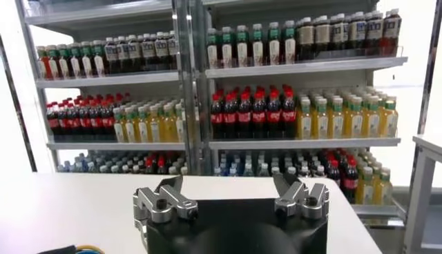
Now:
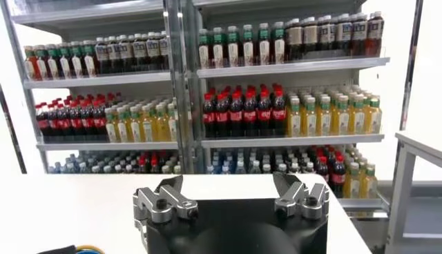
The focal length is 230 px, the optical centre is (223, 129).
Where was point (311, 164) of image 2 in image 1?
[322, 168]
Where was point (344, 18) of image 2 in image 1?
[358, 17]
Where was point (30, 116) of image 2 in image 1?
[42, 116]
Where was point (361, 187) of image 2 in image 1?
[375, 193]
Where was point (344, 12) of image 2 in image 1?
[358, 10]
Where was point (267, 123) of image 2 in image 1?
[276, 124]
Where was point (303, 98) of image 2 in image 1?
[314, 99]
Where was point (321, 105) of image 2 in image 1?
[333, 107]
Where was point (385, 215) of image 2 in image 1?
[401, 223]
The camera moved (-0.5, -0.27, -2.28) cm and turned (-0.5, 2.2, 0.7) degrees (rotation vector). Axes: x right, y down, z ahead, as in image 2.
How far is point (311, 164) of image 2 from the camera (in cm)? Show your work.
Match in image 1: (322, 168)
Lens distortion: small
Without the rotation = (322, 168) rotated by (0.5, -2.2, -0.7) degrees = (312, 164)
Disparity in x = 312 - 311 = 1 px, too small to triangulate
Depth by eye: about 114.6 cm
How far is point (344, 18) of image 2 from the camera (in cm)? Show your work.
Match in image 1: (358, 17)
Lens distortion: small
Without the rotation = (358, 17) rotated by (0.5, -2.2, -0.7) degrees = (346, 15)
Disparity in y = 15 - 18 = -3 px, too small to triangulate
Depth by eye: about 102.9 cm
